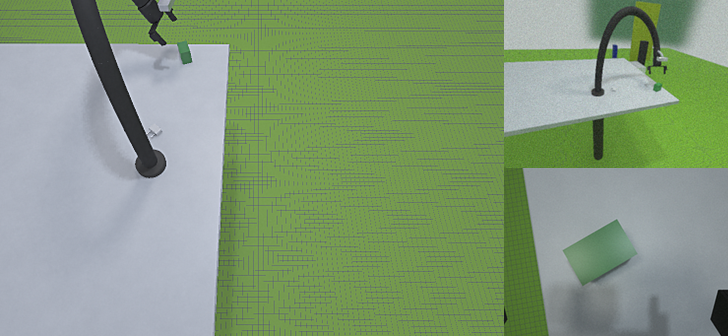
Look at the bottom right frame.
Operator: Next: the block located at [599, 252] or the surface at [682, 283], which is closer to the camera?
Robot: The block located at [599, 252]
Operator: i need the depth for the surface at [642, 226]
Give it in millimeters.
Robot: 227 mm
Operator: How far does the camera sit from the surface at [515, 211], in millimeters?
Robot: 944 mm
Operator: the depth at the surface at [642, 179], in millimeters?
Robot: 232 mm
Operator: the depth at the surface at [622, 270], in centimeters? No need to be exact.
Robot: 22 cm
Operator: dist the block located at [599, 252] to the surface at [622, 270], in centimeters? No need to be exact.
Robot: 6 cm
